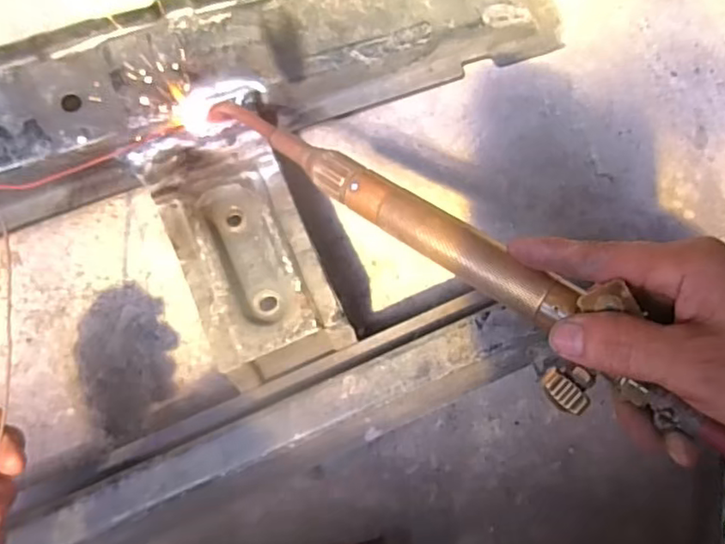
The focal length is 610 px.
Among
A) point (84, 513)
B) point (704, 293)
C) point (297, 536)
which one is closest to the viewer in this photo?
point (704, 293)

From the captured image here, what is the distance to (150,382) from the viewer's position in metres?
0.530

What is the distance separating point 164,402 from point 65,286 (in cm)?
12.6

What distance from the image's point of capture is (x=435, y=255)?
319 millimetres

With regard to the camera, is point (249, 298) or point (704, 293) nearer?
point (704, 293)

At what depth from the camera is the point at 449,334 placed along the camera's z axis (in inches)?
17.26

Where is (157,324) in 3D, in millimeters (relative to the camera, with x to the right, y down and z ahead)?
(-168, 44, 536)

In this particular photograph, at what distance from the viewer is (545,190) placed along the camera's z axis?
53.8cm

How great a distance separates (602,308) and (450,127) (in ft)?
1.098

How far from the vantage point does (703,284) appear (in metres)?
0.228

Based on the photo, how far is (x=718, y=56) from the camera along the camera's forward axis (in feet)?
1.804

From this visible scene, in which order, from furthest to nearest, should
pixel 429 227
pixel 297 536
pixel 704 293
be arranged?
pixel 297 536 > pixel 429 227 > pixel 704 293

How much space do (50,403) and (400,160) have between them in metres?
0.351

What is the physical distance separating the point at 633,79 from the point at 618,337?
16.26 inches

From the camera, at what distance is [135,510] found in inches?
16.93

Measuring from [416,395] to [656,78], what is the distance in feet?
1.249

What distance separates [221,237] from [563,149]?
312 mm

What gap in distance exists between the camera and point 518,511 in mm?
519

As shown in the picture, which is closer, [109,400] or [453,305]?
[453,305]

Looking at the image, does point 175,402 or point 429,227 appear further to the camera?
point 175,402

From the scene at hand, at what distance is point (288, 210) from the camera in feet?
1.525

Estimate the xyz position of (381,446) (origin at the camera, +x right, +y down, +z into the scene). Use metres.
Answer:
(0.019, 0.148, 0.519)

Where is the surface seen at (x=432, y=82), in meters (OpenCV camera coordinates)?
(0.063, -0.166, 0.528)
